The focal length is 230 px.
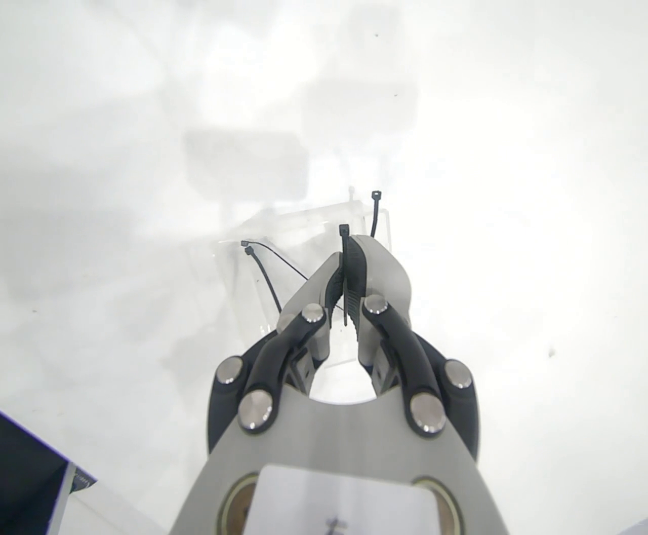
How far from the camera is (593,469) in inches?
11.83

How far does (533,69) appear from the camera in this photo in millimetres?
157

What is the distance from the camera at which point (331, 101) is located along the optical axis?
14.1cm

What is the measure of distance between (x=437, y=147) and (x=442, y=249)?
2.97 inches

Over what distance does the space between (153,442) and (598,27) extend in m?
0.450

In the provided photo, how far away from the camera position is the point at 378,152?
0.503ft

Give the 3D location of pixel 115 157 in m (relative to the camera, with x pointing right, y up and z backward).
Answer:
(-0.129, 0.052, -0.128)

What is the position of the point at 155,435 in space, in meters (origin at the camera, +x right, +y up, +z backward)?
(-0.146, -0.144, -0.175)

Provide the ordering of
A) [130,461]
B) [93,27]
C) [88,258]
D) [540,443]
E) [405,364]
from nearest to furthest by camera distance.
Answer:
[405,364] < [93,27] < [88,258] < [130,461] < [540,443]

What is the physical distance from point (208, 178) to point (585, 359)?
0.390 meters

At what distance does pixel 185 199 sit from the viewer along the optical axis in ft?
0.457

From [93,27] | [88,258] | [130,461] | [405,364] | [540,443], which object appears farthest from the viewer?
[540,443]

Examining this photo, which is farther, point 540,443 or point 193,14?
point 540,443

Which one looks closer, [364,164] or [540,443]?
[364,164]

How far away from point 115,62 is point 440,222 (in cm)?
21.6

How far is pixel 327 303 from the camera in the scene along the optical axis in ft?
0.317

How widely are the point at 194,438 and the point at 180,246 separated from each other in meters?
0.160

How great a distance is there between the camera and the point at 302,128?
14.2cm

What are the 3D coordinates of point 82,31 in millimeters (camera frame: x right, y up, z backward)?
(-132, 111, -112)

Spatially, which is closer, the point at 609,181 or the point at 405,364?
the point at 405,364

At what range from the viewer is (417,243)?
175mm

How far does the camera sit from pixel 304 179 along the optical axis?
0.490 feet

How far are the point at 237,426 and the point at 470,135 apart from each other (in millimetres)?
201
